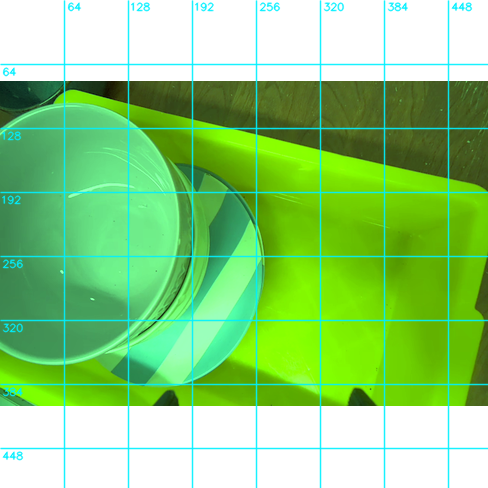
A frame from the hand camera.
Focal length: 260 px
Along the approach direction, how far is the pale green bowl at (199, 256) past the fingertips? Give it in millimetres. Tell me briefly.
105 millimetres or so.

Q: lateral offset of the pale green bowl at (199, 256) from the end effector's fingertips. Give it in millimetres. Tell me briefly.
44 millimetres left, roughly.

